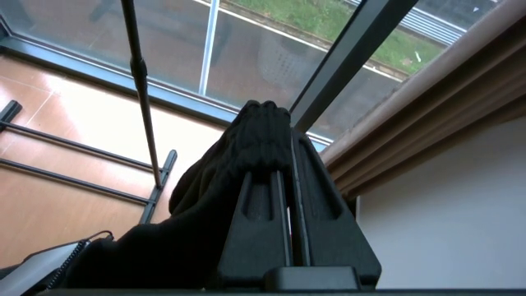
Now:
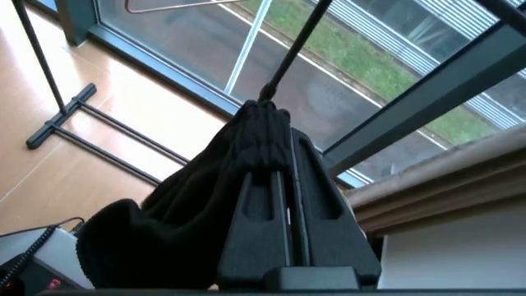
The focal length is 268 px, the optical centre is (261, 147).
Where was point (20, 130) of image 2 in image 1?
out of view
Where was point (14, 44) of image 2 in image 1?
out of view
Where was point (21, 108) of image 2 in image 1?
out of view
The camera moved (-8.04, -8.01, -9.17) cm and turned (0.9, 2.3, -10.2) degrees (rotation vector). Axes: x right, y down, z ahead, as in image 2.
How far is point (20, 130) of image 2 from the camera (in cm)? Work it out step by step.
Match in image 1: out of view, so can't triangulate
Estimated depth ≈ 114.3 cm
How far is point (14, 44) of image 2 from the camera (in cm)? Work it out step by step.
Match in image 1: out of view, so can't triangulate
Estimated depth ≈ 131.0 cm
